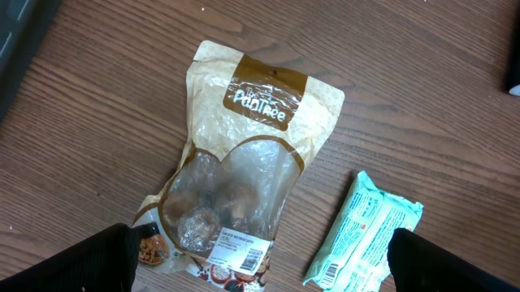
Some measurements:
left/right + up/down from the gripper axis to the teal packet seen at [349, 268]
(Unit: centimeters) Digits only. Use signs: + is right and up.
(+9.0, -15.5)

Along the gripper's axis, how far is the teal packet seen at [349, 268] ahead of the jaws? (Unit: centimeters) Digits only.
11.2

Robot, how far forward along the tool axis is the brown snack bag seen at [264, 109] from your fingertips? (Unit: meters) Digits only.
0.172

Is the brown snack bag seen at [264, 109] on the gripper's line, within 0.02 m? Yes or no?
yes

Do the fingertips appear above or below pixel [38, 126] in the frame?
below

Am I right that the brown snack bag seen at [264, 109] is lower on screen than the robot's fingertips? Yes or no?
no

